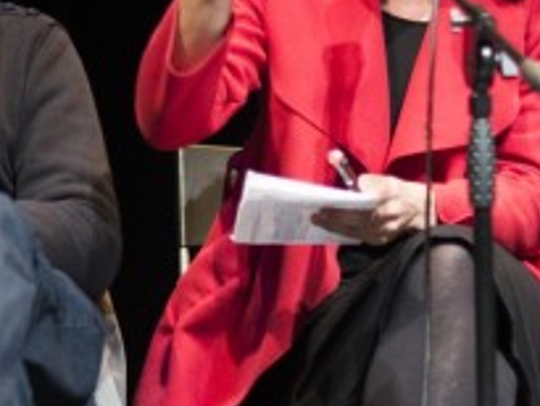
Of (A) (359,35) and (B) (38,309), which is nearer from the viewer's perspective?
(B) (38,309)

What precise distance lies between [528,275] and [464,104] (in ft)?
1.70

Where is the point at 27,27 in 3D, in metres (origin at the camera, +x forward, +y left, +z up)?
(7.12, 0.37, 0.27)

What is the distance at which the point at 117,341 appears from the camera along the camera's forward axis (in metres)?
6.95

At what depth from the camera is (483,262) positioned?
5396 millimetres

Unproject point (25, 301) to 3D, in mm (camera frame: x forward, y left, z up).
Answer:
(5734, 304, -123)

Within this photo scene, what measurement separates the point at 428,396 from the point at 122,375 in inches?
36.5

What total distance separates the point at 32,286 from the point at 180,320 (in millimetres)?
1071

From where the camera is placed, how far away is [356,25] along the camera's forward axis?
23.5ft

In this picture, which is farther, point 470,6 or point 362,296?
point 362,296

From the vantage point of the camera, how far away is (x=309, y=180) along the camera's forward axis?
690 centimetres

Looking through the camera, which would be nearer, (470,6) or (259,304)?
(470,6)

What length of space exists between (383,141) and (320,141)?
11cm

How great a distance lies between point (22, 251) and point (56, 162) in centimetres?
92

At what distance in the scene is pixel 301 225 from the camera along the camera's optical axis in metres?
6.17

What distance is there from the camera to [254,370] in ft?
21.9

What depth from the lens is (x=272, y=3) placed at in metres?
7.19

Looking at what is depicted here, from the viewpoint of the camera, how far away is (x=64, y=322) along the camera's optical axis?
609 centimetres

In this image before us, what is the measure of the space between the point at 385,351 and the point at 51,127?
2.75 ft

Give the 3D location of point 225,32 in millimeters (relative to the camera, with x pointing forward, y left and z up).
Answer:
(6501, 63, 240)

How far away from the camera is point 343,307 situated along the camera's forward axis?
650cm
